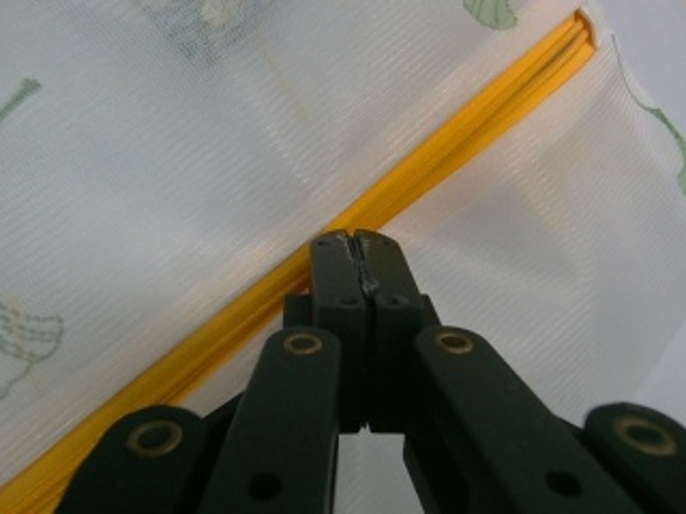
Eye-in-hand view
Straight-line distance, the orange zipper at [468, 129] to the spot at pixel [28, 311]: twelve centimetres.
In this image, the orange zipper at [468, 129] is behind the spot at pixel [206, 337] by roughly four centimetres.
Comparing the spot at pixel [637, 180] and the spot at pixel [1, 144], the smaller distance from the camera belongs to the spot at pixel [1, 144].
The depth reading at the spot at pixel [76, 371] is ten centimetres.
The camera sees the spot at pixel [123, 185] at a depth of eleven centimetres.
